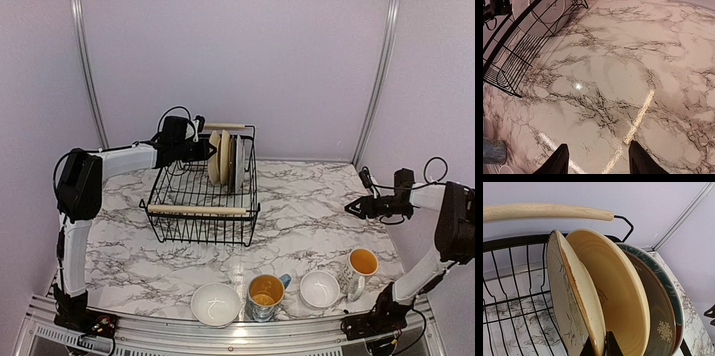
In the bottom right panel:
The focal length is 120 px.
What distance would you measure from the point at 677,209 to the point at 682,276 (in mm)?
365

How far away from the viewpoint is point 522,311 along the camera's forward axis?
21.8 cm

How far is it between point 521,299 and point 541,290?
0.177 feet

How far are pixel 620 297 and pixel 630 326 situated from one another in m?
0.03

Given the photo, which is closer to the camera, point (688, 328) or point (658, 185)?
point (658, 185)

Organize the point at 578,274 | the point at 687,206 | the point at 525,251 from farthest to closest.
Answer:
the point at 687,206 → the point at 525,251 → the point at 578,274

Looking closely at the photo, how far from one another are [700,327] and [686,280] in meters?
0.27

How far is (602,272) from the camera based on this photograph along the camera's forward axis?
129 millimetres

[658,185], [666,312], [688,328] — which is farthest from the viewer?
[688,328]

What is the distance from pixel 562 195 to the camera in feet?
0.66

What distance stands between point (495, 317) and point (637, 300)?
0.882 ft

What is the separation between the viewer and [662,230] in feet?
1.83

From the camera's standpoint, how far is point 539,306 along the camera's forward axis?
0.24 metres

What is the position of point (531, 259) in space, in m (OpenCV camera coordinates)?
(-0.170, -0.024, 0.283)

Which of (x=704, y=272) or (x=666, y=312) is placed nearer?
(x=666, y=312)

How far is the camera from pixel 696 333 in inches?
15.82

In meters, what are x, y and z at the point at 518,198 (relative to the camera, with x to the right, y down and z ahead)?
(-0.137, -0.121, 0.158)

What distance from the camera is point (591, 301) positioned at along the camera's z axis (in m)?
0.08

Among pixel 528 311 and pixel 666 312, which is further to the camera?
pixel 528 311

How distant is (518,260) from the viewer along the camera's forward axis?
26.0 cm

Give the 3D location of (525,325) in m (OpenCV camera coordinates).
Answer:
(-0.149, 0.113, 0.204)

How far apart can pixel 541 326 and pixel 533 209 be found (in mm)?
216

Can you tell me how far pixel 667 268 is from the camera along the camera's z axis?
606mm
